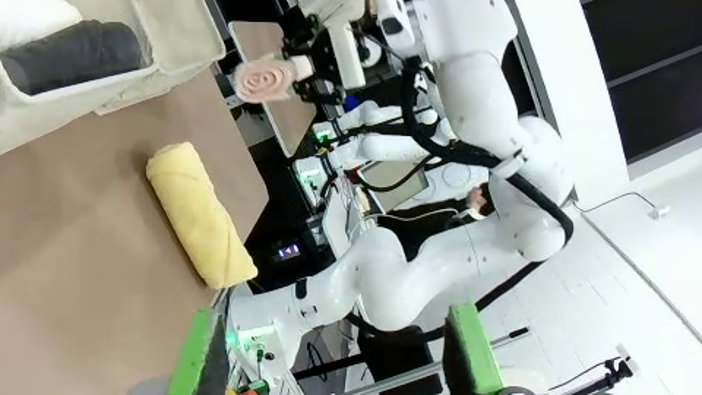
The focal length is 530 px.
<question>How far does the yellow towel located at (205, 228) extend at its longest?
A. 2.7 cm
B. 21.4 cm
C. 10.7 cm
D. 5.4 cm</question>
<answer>B. 21.4 cm</answer>
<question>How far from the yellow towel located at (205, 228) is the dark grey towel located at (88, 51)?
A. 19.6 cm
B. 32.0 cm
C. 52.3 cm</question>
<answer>B. 32.0 cm</answer>
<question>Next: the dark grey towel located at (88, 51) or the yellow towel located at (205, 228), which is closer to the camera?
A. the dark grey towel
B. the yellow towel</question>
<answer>A. the dark grey towel</answer>
